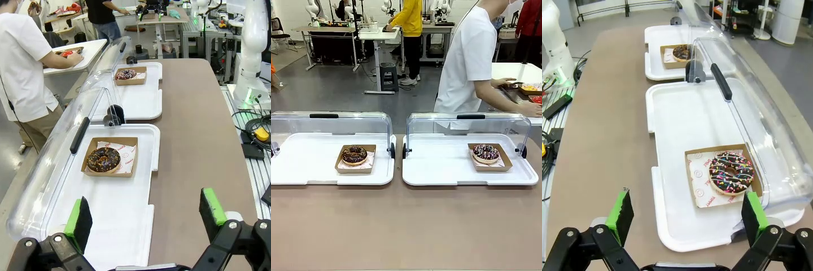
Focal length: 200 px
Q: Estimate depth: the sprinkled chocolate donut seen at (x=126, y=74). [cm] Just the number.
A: 89.1
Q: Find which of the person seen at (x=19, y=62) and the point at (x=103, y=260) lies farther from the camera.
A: person seen at (x=19, y=62)
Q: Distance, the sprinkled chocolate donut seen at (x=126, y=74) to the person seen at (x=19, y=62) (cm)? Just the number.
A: 50.6
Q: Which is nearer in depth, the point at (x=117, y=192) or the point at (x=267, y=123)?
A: point at (x=117, y=192)
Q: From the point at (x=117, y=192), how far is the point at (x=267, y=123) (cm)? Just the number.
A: 75.4
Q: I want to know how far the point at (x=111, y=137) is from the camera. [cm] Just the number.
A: 60.9
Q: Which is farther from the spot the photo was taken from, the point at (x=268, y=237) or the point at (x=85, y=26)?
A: point at (x=85, y=26)
